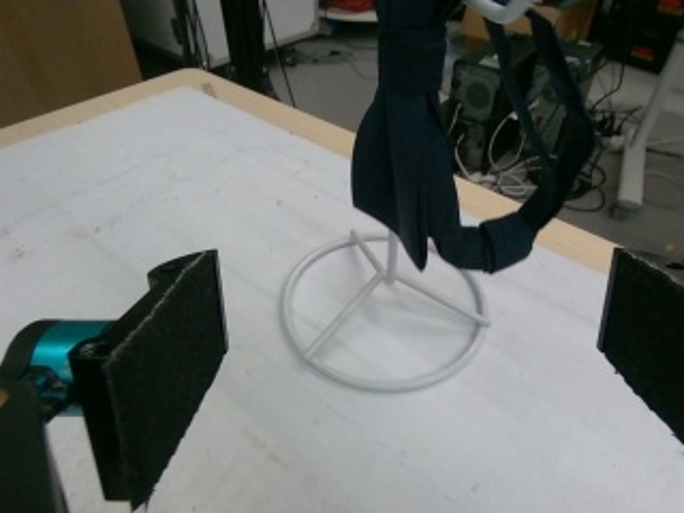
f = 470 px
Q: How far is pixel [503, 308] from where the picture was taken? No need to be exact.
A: The range from the camera to pixel [503, 308] is 0.31 m.
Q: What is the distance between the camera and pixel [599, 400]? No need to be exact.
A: In this image, the depth of pixel [599, 400] is roughly 0.26 m.
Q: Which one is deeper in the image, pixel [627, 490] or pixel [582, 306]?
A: Comparing pixel [627, 490] and pixel [582, 306], the more distant object is pixel [582, 306].
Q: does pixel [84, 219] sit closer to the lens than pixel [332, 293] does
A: Nope.
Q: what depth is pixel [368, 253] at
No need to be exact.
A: Pixel [368, 253] has a depth from the camera of 0.34 m.
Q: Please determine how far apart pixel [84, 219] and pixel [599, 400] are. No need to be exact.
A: The real-world distance between pixel [84, 219] and pixel [599, 400] is approximately 0.40 m.
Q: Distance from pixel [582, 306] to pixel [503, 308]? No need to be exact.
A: Pixel [503, 308] and pixel [582, 306] sit about 0.05 m from each other.
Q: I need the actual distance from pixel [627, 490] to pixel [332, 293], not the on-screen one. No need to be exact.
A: Pixel [332, 293] lies at a distance from pixel [627, 490] of about 0.20 m.
